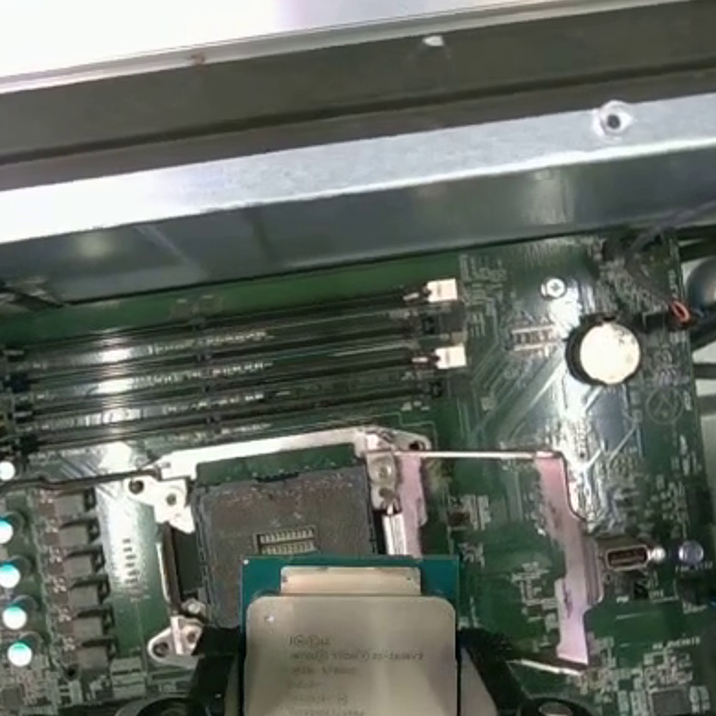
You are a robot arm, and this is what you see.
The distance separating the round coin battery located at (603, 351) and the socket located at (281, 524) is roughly 0.121 m.
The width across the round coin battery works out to 0.024 m.
